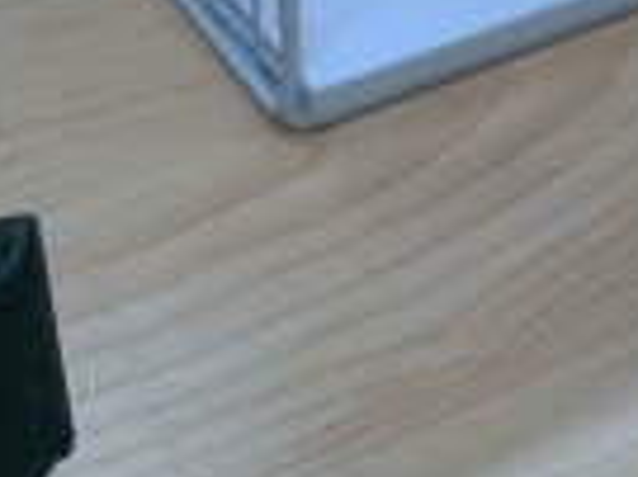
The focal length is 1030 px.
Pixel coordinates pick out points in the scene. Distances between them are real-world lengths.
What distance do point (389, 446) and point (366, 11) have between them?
0.388 feet

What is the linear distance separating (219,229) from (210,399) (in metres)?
0.045

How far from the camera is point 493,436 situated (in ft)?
0.672

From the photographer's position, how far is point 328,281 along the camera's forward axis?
0.758 ft

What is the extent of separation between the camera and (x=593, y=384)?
211mm

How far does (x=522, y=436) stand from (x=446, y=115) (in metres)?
0.094

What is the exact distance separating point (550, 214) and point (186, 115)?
0.309ft

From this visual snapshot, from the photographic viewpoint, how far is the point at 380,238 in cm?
23.9

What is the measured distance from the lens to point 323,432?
8.14 inches

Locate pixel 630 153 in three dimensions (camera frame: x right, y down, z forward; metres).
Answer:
(0.080, -0.022, 0.255)

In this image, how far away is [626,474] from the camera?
0.198 m

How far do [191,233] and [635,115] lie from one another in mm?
118

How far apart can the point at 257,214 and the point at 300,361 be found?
42mm

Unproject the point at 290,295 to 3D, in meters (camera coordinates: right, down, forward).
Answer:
(-0.005, 0.013, 0.229)

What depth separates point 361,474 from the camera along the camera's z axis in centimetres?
20.1

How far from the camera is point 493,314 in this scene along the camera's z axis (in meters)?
0.224

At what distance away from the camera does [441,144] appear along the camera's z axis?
258mm

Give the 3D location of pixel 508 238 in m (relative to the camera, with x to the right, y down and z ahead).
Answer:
(0.045, 0.000, 0.238)
